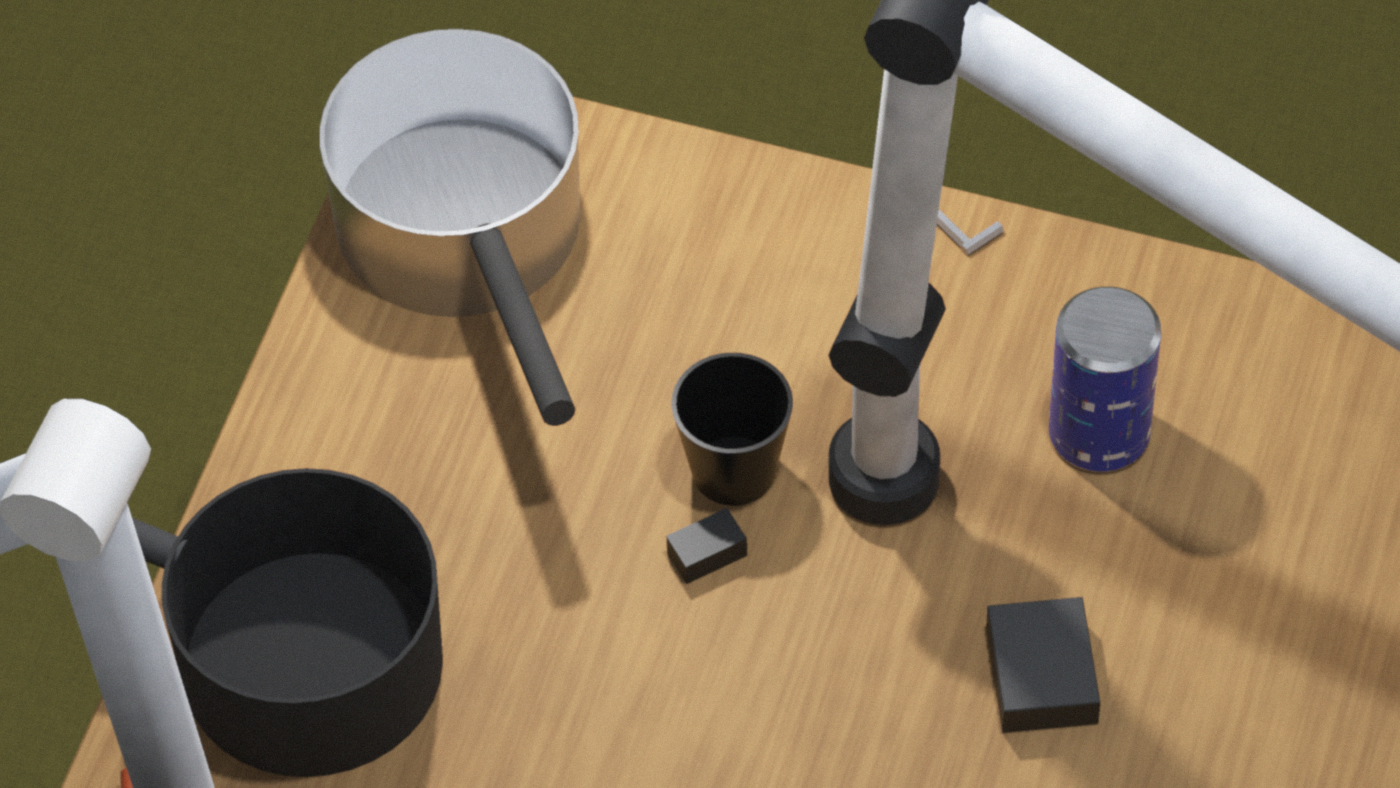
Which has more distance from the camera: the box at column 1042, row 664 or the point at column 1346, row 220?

The point at column 1346, row 220, I'd say.

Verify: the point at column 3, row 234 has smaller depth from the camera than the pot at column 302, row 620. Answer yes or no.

No

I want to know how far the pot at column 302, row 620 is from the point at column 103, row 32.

Straight line: 4.0 ft.

